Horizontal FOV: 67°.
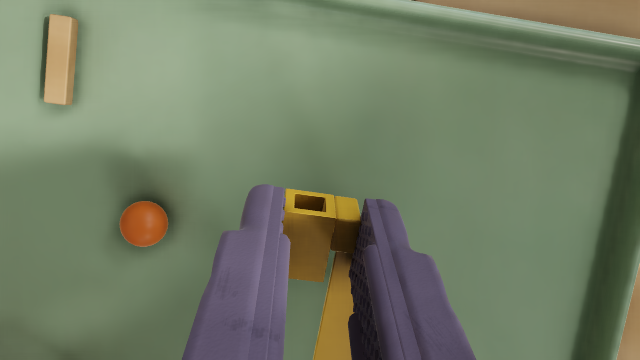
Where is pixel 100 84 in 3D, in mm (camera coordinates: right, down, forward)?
(-105, -46, 231)

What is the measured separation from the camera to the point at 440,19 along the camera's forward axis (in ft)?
0.733

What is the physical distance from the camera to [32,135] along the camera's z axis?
0.761 ft

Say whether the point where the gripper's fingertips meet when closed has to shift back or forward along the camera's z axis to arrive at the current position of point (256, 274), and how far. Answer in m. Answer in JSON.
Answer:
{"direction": "back", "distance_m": 0.050}

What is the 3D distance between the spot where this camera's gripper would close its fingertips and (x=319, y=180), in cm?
9.3

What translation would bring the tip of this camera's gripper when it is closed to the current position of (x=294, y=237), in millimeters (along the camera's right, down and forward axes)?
(-7, 1, -5)

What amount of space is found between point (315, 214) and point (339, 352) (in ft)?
0.201

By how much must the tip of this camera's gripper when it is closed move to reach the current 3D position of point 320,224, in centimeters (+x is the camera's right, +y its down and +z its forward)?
(0.1, -0.3, -0.7)

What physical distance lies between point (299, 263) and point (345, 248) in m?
0.015

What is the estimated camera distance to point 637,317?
273 millimetres

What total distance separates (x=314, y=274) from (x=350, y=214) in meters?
0.023

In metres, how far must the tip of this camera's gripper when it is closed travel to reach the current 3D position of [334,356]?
0.054

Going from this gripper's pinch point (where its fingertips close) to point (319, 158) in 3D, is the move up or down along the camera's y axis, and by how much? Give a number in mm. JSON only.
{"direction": "up", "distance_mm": 27}

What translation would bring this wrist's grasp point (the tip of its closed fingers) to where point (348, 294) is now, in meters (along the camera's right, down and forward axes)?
(0.010, 0.023, 0.012)

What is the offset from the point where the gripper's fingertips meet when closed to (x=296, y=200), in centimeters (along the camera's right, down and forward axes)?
(-0.7, -1.0, 0.4)

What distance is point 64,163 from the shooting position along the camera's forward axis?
23.5 centimetres

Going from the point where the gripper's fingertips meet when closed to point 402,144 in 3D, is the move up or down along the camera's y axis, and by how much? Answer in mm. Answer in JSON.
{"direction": "up", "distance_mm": 34}

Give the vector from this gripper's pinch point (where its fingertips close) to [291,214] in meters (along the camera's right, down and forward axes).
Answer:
(-0.008, -0.006, -0.008)

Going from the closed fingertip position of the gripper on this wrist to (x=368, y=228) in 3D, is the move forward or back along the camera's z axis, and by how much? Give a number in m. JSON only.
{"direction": "back", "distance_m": 0.020}

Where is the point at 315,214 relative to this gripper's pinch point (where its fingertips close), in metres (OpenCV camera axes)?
(-0.001, -0.006, -0.008)
